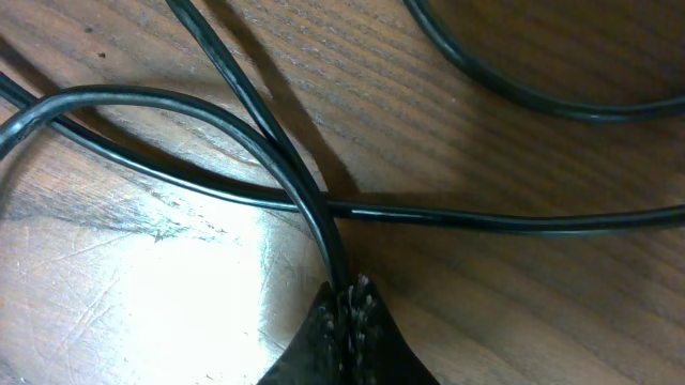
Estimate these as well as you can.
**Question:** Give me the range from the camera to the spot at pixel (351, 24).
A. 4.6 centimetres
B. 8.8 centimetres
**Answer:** B. 8.8 centimetres

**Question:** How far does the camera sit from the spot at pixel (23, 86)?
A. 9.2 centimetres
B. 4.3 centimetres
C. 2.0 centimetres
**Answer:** A. 9.2 centimetres

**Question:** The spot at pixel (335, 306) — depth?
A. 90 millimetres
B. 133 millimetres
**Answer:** A. 90 millimetres

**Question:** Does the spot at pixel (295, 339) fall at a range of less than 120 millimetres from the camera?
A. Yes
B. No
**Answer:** A. Yes

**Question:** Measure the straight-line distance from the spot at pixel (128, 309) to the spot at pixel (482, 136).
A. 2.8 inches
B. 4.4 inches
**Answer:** B. 4.4 inches

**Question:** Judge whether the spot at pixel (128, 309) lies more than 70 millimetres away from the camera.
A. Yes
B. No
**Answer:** A. Yes

